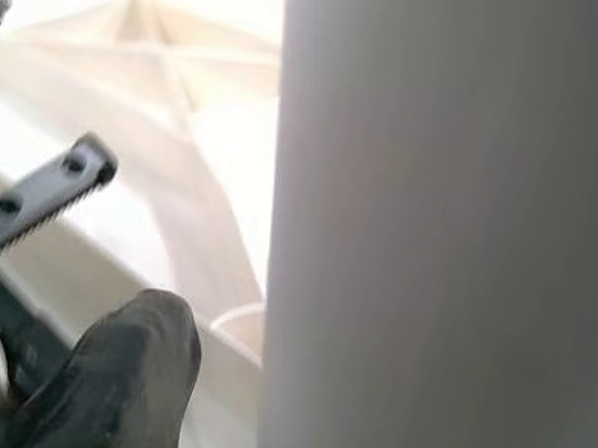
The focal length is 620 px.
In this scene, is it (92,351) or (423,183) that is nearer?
(423,183)

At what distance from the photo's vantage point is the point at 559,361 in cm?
5.9

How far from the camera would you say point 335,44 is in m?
0.059

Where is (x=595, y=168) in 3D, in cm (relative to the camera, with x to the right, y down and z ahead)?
(2.3, -0.4, 4.9)

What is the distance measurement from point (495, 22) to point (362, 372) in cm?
3.9

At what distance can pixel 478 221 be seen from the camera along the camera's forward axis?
0.054 m

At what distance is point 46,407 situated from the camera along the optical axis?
0.227 ft

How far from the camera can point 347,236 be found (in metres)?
0.064

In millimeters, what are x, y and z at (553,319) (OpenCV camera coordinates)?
(23, 9, 57)

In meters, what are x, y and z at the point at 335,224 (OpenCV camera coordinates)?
(0.004, 0.000, 0.065)

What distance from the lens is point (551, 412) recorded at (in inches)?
2.46

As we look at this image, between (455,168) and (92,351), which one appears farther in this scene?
(92,351)

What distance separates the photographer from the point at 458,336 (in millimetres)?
60

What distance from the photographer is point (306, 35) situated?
2.49 inches

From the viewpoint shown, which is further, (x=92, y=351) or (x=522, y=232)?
(x=92, y=351)

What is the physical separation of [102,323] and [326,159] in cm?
4.9

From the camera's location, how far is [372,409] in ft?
0.230

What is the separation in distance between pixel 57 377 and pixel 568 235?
61 mm

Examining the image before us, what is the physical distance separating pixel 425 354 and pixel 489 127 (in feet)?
0.081
